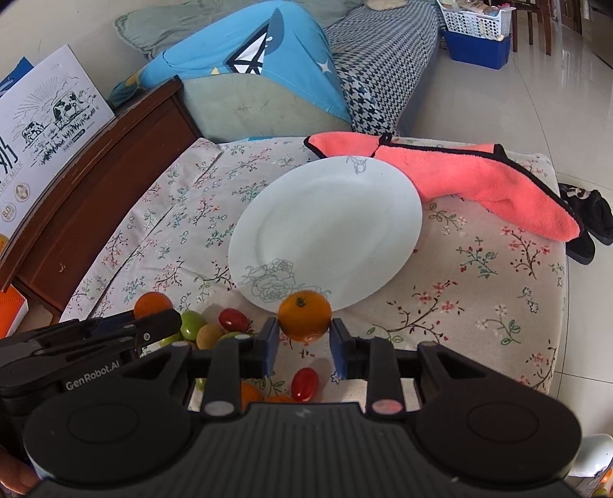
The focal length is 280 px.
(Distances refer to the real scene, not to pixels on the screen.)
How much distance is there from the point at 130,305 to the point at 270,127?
0.37m

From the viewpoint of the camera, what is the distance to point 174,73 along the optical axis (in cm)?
43.0

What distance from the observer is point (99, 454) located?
34 millimetres

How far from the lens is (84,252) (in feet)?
1.22

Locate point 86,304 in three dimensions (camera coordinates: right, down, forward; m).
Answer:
(-0.341, 0.074, 0.353)

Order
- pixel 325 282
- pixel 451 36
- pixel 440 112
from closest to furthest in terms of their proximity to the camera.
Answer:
pixel 325 282
pixel 440 112
pixel 451 36

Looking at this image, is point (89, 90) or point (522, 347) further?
point (89, 90)

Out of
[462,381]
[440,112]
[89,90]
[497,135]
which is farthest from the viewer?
[440,112]

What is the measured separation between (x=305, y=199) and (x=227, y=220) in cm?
11.0

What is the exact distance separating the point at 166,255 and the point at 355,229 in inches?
10.03

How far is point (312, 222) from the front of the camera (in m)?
0.30

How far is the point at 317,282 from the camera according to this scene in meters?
0.25

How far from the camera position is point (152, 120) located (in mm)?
433

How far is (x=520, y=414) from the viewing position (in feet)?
0.14

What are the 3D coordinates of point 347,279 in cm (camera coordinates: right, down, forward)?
(3.8, 1.8, 23.7)

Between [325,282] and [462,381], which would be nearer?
[462,381]

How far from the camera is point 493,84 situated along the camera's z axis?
0.94 meters

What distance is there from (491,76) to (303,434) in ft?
5.44

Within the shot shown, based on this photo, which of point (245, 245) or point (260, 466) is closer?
point (260, 466)

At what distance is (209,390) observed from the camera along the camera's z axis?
6.3 centimetres

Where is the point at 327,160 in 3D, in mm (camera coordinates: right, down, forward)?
(31, -119, 335)

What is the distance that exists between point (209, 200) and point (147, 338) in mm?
307

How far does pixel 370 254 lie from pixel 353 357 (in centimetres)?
16.1
